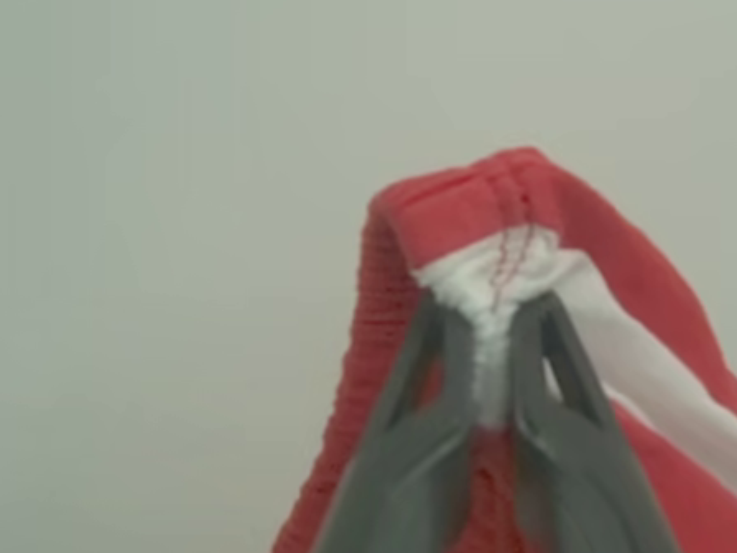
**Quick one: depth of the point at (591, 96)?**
Roughly 39.9 cm.

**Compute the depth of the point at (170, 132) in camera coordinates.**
Roughly 33.8 cm.

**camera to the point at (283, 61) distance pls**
Roughly 35.7 cm.

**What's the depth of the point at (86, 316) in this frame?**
Roughly 30.8 cm.

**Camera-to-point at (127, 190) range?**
Roughly 32.1 cm.

